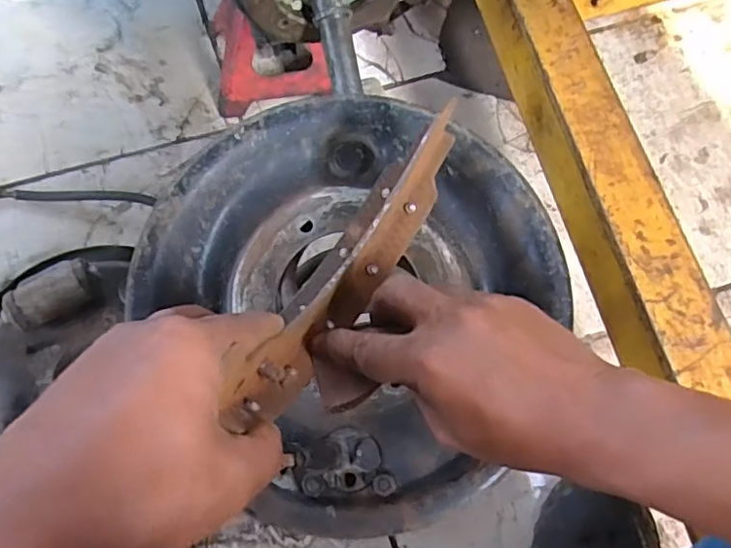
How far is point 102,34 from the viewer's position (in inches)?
31.67

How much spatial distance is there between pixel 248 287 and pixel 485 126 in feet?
1.714

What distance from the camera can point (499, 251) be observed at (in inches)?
15.91

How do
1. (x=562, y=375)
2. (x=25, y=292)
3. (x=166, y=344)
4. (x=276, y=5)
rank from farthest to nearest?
1. (x=25, y=292)
2. (x=276, y=5)
3. (x=562, y=375)
4. (x=166, y=344)

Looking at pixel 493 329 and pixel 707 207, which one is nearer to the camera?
pixel 493 329

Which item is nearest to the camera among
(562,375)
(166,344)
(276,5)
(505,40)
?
(166,344)

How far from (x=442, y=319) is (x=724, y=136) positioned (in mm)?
712

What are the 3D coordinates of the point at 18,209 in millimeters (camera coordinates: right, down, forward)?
(-407, -76, 704)

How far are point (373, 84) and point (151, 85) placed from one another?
0.292 metres

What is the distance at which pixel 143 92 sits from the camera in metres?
0.782

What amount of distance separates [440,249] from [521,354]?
13.3cm

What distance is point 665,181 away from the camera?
78.7 cm

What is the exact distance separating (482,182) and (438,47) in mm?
513

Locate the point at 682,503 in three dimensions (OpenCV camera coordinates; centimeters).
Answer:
(12.4, 9.0, 24.3)

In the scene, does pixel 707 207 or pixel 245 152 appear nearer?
pixel 245 152

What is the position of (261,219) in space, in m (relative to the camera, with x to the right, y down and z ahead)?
(-0.070, -0.037, 0.408)

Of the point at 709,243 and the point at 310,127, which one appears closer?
the point at 310,127

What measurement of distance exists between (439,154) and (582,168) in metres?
0.273

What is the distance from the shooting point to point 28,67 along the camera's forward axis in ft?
2.574

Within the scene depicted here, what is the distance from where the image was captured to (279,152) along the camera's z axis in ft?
1.322

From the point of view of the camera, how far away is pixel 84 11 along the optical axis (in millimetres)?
812

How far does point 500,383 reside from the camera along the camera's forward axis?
0.269 m

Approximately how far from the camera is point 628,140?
1.968 ft
